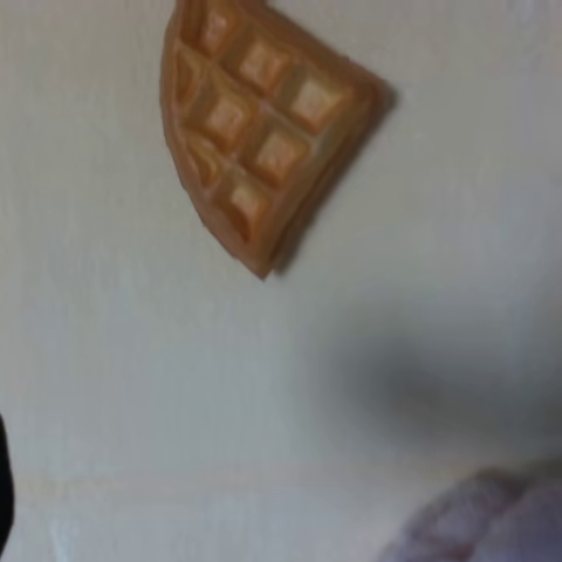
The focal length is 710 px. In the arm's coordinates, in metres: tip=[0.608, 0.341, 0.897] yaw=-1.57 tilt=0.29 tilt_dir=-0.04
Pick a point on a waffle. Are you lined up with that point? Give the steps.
Waffle: at (267, 111)
Going straight down, the gripper lands at: (280, 313)
Gap right in the picture: about -0.004 m
Gap up in the picture: about 0.078 m
Picture right, in the arm's axes = (cos(yaw), sin(yaw)) = (cos(-1.57), sin(-1.57)) = (0.001, -1.000)
Picture up, in the arm's axes = (-sin(yaw), cos(yaw)) = (1.000, 0.001)
Move = gap right * picture right + gap up * picture up = -0.004 * (0.001, -1.000) + 0.078 * (1.000, 0.001) = (0.078, 0.004) m
New position = tip + move = (0.608, 0.341) + (0.078, 0.004) = (0.686, 0.345) m
Length of the move = sqrt(0.078^2 + 0.004^2) = 0.078 m
Lined up (within 0.02 m)? 0.078 >= 0.02, so no
